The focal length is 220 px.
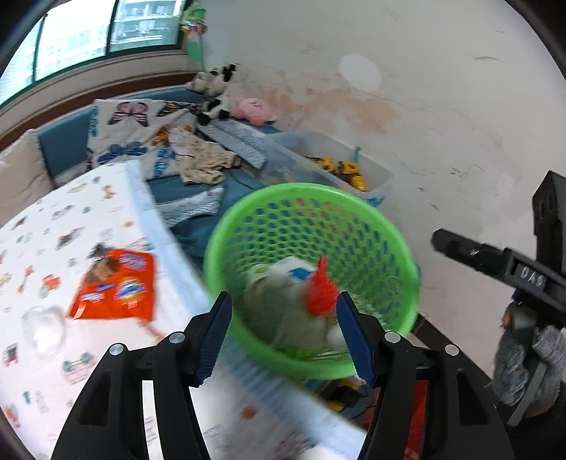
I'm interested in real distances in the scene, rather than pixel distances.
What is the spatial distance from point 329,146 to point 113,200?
83.7 centimetres

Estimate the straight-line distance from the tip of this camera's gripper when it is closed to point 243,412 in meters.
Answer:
0.123

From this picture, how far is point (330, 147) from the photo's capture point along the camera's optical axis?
868 millimetres

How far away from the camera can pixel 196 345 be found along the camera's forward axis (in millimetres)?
71

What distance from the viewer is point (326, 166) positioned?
2.100 ft

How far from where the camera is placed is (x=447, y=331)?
793 millimetres

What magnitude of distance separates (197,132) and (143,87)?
558mm

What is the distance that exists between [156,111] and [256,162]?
59.3cm

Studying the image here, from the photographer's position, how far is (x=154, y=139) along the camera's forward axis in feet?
2.696

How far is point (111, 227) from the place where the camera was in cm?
24.8

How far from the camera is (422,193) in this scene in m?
0.693

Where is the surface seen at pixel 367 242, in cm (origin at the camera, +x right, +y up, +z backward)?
(13.9, -0.3, -33.6)

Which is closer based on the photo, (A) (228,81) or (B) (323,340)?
(B) (323,340)

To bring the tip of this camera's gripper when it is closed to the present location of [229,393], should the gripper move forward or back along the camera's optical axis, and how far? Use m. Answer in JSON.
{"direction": "forward", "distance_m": 0.026}

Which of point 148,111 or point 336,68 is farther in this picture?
point 148,111

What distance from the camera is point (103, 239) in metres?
0.231

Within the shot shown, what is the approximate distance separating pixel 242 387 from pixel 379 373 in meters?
0.149

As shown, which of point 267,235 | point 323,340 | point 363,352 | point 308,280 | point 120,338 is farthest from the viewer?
point 267,235

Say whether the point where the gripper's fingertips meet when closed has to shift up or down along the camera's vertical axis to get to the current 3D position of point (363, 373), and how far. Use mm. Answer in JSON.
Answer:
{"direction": "down", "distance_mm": 19}

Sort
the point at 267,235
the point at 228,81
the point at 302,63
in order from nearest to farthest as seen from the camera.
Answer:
1. the point at 267,235
2. the point at 302,63
3. the point at 228,81

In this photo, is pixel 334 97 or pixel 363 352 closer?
pixel 363 352

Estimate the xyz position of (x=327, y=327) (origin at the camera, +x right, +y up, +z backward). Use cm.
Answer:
(6.6, -12.6, -29.5)

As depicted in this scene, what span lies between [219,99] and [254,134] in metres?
0.359

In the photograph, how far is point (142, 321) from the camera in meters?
0.179

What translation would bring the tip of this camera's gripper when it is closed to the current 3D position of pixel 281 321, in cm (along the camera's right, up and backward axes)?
(-0.1, -6.1, -11.7)

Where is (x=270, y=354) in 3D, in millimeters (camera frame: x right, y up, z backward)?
(-11, -101, -177)

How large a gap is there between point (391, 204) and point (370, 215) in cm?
59.4
